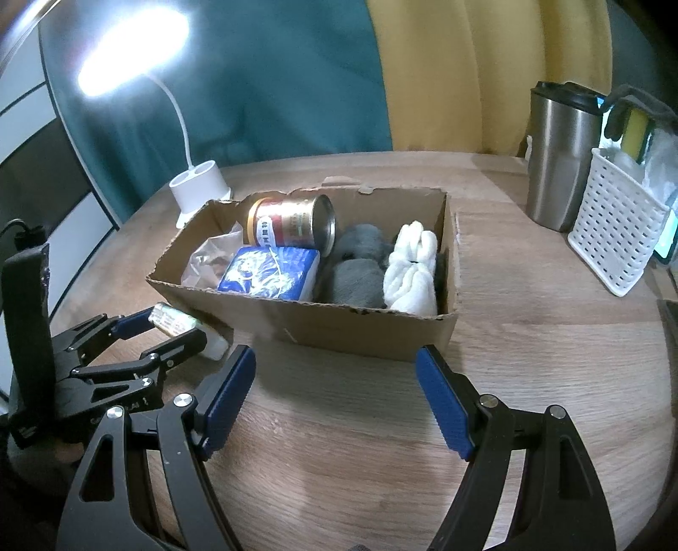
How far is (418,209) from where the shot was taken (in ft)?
0.692

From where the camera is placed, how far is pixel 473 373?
0.519 ft

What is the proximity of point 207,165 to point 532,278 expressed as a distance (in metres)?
0.487

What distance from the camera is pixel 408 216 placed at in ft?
0.716

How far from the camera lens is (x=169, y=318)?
0.180 meters

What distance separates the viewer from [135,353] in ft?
0.740

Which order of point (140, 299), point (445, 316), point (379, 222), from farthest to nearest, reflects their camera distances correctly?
point (140, 299)
point (379, 222)
point (445, 316)

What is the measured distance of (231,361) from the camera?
97 mm

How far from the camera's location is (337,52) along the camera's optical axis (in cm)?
29.9

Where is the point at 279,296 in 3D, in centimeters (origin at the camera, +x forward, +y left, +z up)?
(17.5, 3.9, -1.3)

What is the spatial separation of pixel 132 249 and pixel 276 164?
1.104 ft

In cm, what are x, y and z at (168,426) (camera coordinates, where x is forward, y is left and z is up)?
(5.6, 4.9, -4.4)

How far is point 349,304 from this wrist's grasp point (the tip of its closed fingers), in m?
0.053

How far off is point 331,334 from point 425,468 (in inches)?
4.32

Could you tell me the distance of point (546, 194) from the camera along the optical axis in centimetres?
20.8

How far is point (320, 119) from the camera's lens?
1.349ft

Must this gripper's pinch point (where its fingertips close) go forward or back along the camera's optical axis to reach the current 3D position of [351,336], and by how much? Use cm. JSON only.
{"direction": "forward", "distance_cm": 3.3}

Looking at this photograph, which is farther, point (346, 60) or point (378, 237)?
point (346, 60)

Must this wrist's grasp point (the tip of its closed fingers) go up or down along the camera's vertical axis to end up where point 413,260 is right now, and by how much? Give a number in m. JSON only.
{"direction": "up", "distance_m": 0.048}

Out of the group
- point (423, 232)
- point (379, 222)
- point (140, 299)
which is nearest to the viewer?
point (423, 232)

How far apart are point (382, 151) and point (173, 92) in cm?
47.6

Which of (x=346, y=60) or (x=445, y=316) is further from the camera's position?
(x=346, y=60)

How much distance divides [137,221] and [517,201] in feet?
2.436

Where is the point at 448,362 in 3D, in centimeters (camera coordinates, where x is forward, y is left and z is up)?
(16.9, -8.1, -6.2)

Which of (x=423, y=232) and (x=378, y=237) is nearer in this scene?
(x=423, y=232)

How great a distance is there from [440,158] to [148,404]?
0.481m

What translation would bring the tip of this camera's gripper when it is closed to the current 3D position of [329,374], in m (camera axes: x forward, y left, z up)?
(0.054, 0.006, -0.035)
